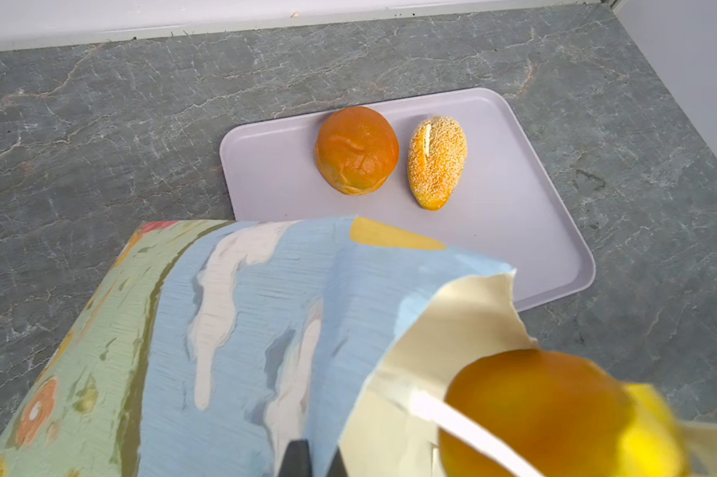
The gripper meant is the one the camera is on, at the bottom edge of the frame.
- As viewed from the wrist camera, by how much is the bun at pixel column 358, row 147 above or below the gripper's line in inches?
- 0.2 inches up
- How far is the bun at pixel column 358, row 147 laterally from where the fingertips are in inches?
- 2.4 inches right
- How far must the fingertips go to be at the tray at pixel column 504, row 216 in inches?
- about 16.7 inches
- What's the approach distance from the fingertips to the bun at pixel column 358, row 147 in inches?
- about 13.0 inches
